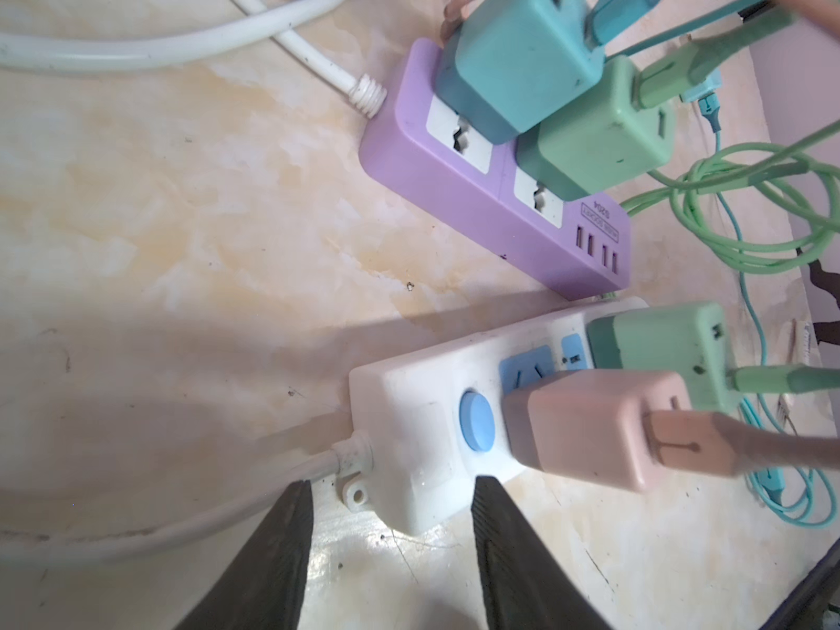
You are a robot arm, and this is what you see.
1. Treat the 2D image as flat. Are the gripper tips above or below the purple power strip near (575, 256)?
Below
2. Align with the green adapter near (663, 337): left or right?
Right
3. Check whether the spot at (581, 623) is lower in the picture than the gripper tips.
Yes
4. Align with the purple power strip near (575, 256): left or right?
Right
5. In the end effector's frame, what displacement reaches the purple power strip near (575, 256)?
Right: 9.3 cm, up: 2.7 cm and forward: 10.1 cm
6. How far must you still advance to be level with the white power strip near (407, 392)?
Approx. 1 inch
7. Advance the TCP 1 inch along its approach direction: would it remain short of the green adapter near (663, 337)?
Yes
